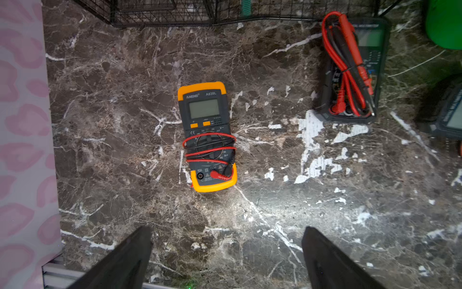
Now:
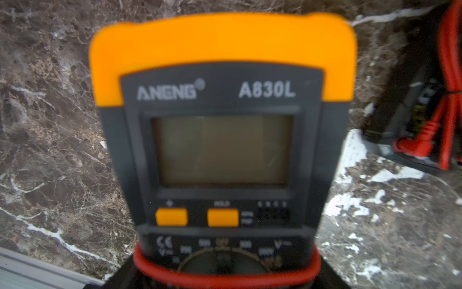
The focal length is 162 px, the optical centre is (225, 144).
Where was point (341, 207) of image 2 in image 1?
[320, 168]
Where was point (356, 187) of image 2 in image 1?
[324, 150]
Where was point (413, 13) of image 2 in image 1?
[318, 35]
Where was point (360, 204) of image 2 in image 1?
[333, 162]
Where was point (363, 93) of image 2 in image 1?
[306, 86]
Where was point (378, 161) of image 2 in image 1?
[333, 127]
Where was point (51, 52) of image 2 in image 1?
[108, 111]
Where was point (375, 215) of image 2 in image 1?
[347, 169]
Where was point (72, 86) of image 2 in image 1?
[122, 129]
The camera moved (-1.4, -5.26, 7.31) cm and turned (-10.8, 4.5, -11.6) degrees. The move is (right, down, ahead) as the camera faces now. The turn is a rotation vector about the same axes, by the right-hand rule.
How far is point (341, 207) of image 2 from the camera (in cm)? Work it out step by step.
Match in image 1: (320, 168)
Lens distortion: small
Corrected for the turn = (320, 168) rotated by (10.8, -4.5, 11.6) degrees = (299, 153)
Parallax in y = 153 - 207 = -54 px
Pixels from centre = 153 - 144 = 9 px
Depth = (focal length * move down - pixels from centre * move ahead) / parallax = (162 * (-5.26) - 9 * 7.31) / (-54) = (-852.12 - 65.79) / (-54) = -917.91 / (-54) = 17.0 cm
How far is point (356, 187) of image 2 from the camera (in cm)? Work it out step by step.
Match in image 1: (324, 150)
Lens distortion: small
Corrected for the turn = (324, 150) rotated by (10.8, -4.5, 11.6) degrees = (307, 138)
Parallax in x = 307 - 356 = -49 px
Pixels from centre = 307 - 225 = 82 px
Depth = (focal length * move right - pixels from centre * move ahead) / parallax = (162 * (-1.4) - 82 * 7.31) / (-49) = (-226.8 - 599.42) / (-49) = -826.22 / (-49) = 16.9 cm
